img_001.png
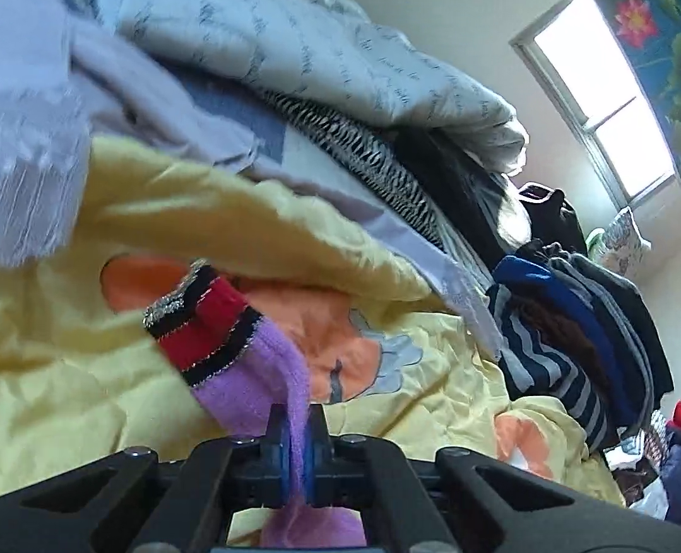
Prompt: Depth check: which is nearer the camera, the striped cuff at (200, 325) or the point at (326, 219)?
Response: The striped cuff at (200, 325)

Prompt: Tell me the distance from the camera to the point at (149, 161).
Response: Approximately 18.6 cm

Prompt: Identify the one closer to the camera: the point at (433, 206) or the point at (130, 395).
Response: The point at (130, 395)

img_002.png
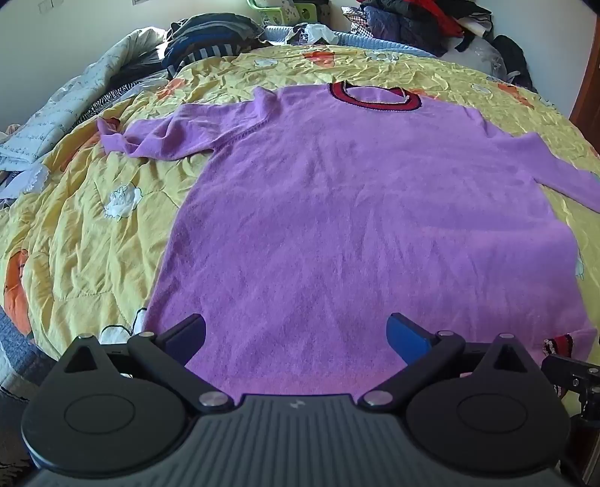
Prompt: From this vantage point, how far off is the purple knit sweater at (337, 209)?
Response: Approximately 28.0 cm

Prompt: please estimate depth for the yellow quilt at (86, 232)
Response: Approximately 28.8 cm

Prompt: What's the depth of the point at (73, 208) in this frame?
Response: Approximately 31.7 cm

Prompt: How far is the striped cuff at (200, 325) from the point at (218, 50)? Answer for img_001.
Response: Approximately 35.5 cm

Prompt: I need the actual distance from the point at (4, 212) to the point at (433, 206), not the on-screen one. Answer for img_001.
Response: Approximately 56.1 cm

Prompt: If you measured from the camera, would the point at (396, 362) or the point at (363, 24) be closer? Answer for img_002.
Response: The point at (396, 362)

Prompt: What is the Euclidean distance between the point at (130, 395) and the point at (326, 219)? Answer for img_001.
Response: Approximately 15.8 cm

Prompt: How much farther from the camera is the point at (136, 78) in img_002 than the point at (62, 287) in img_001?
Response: 56.5 cm

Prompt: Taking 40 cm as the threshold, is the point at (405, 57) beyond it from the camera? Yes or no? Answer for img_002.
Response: Yes

